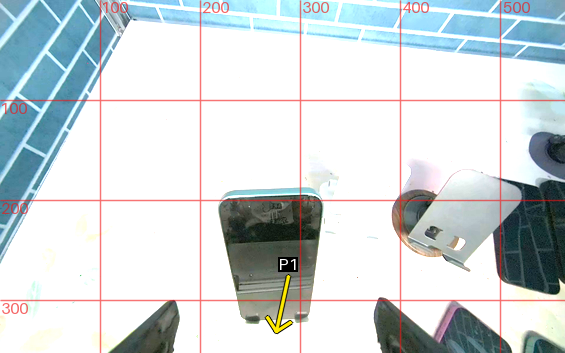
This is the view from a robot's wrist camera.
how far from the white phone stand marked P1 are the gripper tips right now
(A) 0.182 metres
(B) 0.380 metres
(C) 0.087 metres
A

